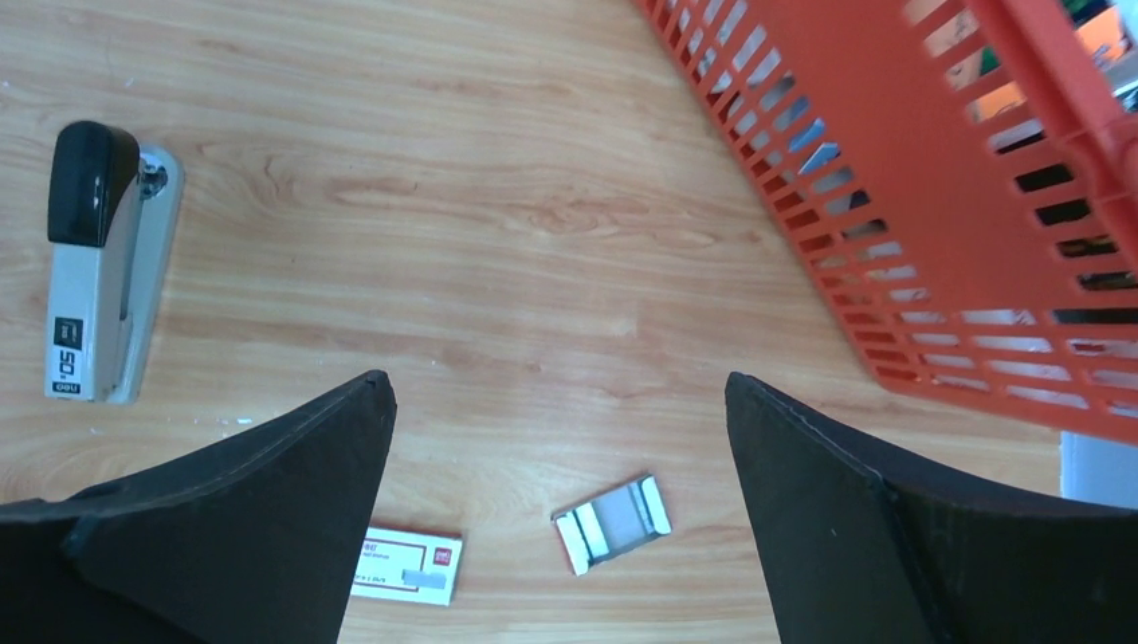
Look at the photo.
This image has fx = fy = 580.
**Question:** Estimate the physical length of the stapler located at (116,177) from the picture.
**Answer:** 14 centimeters

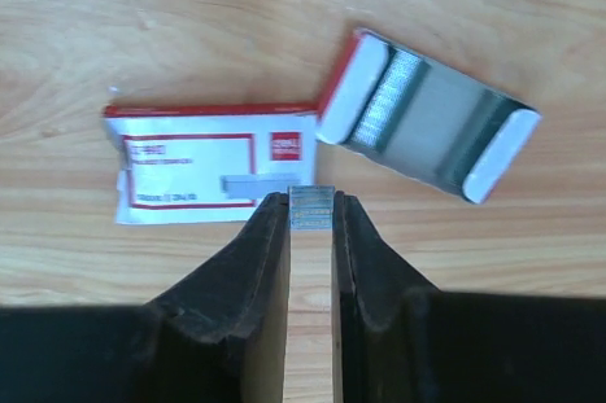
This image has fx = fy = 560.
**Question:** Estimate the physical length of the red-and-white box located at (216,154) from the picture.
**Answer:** 6 centimeters

